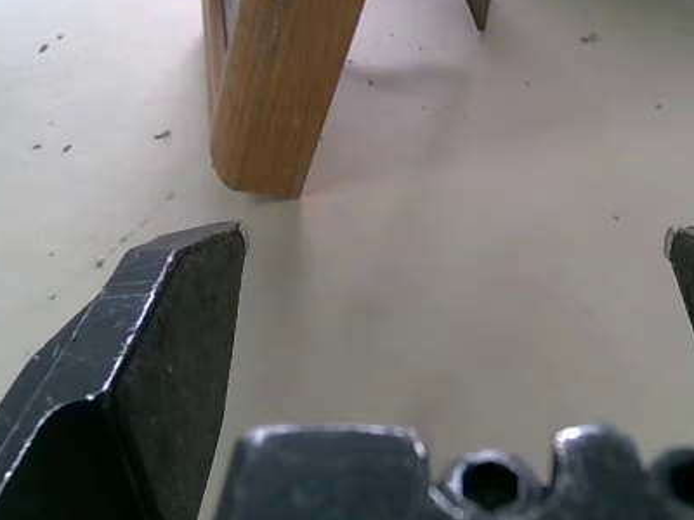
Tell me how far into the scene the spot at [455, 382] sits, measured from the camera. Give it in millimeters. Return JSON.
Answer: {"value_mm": 138}
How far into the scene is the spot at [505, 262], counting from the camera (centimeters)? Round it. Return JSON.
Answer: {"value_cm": 16}
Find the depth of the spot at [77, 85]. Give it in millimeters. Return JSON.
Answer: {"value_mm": 213}
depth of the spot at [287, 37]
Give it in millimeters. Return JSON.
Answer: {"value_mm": 146}
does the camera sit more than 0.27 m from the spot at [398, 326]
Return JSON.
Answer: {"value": false}
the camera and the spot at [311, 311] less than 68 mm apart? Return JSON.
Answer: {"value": false}
